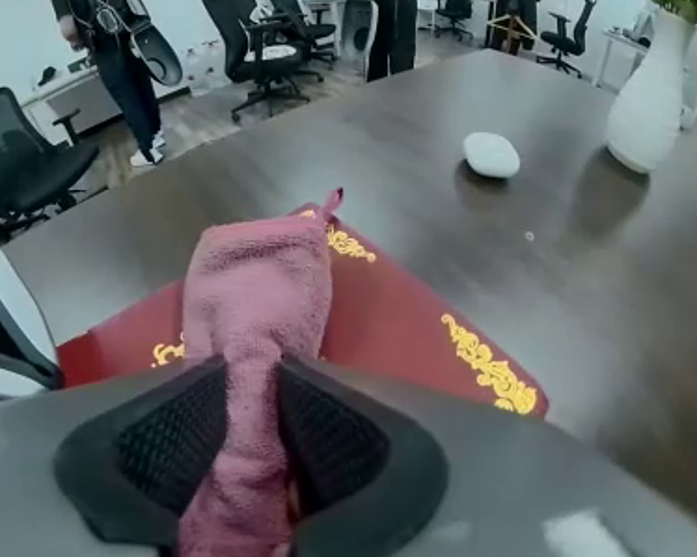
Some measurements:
Is it the case that the surface at [68, 92] is closer to the camera than the pink cloth at pixel [256, 274]? Answer in JSON.
=> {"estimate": false}
Is it the case that the surface at [269, 215] is closer to the camera than the red book at pixel [414, 326]? Answer in JSON.
=> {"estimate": false}
Is it the case that the surface at [228, 54] is closer to the camera than the surface at [142, 392]? Answer in JSON.
=> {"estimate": false}
Is it the case that the surface at [86, 295] is closer to the camera than the surface at [276, 380]? Answer in JSON.
=> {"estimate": false}
Estimate the real-world distance between the red book at pixel [414, 326] and the surface at [269, 215]. Answer in cm. Answer in JSON.
=> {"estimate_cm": 16.7}
Give an estimate of the distance between the pink cloth at pixel [256, 274] and the surface at [228, 54]. Answer in cm. Answer in JSON.
=> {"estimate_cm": 218.5}
How much is the distance from the surface at [68, 92] to the surface at [276, 380] (cm)? Answer in JSON.
=> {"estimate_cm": 321.6}
What is the distance between the camera and the surface at [23, 254] (cm)? Answer in JSON.
=> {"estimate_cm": 18.4}
